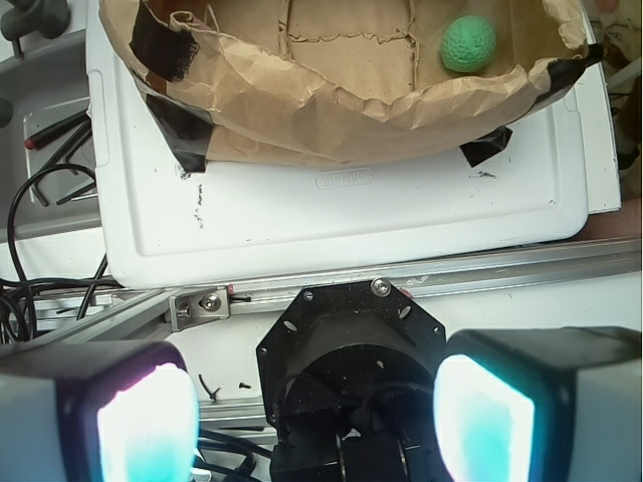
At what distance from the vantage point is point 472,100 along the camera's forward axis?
0.150 meters

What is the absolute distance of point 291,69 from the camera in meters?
0.148

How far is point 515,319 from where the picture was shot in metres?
0.273

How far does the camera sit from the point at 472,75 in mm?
255

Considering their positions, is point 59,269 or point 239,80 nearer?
point 239,80

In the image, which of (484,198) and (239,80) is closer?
(239,80)

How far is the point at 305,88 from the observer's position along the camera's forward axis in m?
0.149

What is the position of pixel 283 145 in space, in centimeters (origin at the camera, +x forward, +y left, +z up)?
(19.2, 1.2, 5.8)

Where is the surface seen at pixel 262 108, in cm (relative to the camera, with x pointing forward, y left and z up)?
(16.3, 2.1, 6.8)

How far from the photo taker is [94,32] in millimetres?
284

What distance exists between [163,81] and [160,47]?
1.9 centimetres

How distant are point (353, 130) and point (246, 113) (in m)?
0.056

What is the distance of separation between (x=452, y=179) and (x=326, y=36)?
0.159m

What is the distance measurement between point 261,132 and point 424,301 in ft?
0.623

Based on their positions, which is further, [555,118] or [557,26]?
[555,118]

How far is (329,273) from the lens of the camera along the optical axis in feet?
0.921

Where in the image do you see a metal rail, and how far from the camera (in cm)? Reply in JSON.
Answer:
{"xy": [482, 281], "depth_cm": 27.3}

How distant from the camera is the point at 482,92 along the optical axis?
0.483 ft
